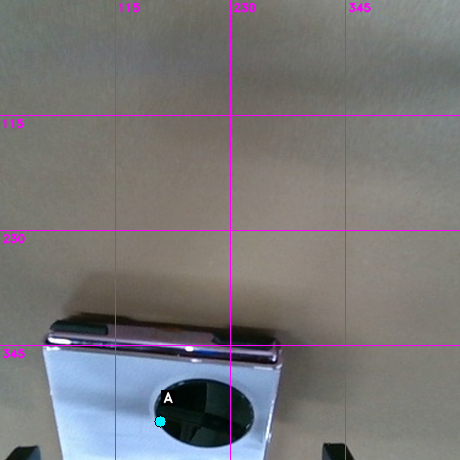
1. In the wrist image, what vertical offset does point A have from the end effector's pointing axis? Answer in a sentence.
In the eye-in-hand camera, the up/down gap between the gripper's aim and point A is 1.4 cm up.
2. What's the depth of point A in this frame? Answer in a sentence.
Seen from the camera, point A lies at a depth of 15.8 cm.
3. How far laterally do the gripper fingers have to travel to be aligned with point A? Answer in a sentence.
Laterally, point A lies away from the gripper tips by 0.7 cm to the left.
